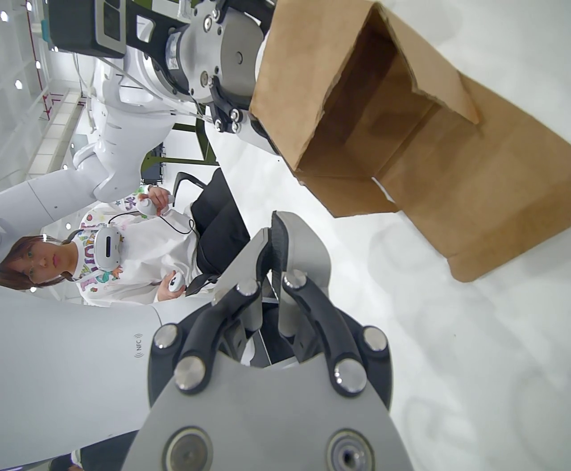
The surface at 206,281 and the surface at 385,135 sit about 78.3 cm from each other.
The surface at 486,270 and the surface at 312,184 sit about 10.9 cm from each other.
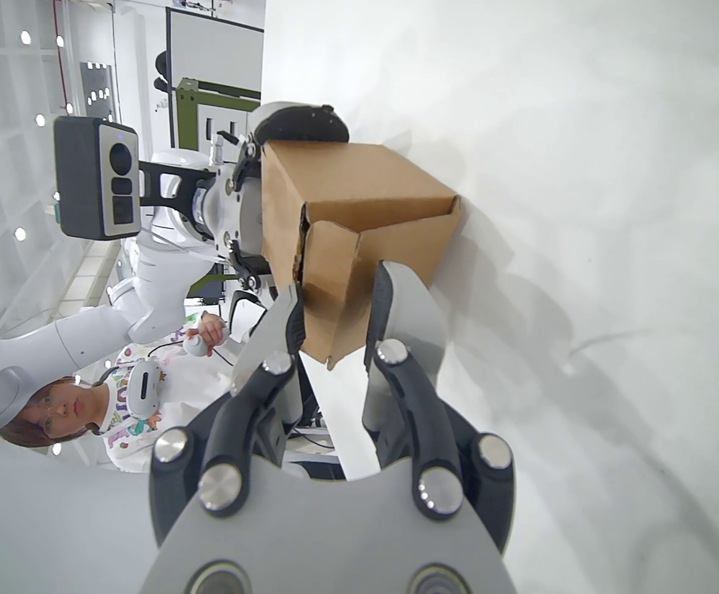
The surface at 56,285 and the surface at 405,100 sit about 661.7 cm from each other.
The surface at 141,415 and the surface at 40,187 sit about 572.9 cm from each other.
